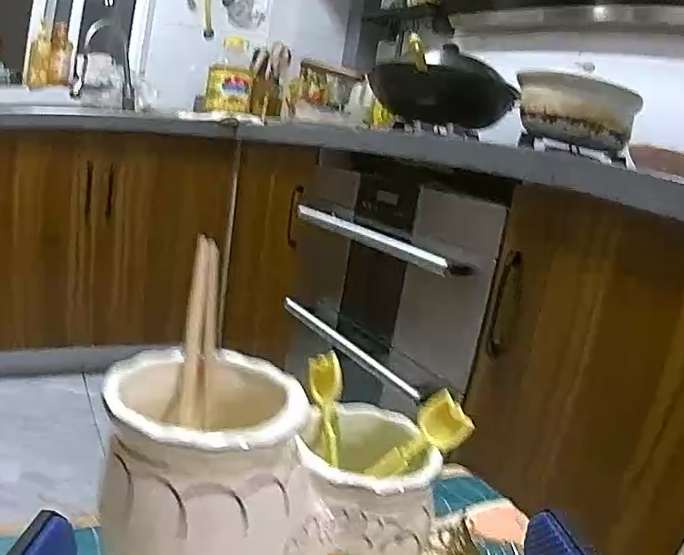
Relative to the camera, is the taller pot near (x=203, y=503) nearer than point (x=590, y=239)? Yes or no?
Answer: Yes
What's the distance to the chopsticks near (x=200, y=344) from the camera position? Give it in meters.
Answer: Roughly 0.249 m from the viewpoint.
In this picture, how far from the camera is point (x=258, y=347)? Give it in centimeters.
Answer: Close to 150.6 cm.
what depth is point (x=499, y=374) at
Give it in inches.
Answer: Around 30.1 in.
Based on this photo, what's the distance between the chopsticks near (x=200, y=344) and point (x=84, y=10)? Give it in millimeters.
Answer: The distance is about 2183 mm.
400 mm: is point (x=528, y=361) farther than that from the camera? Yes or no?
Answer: Yes
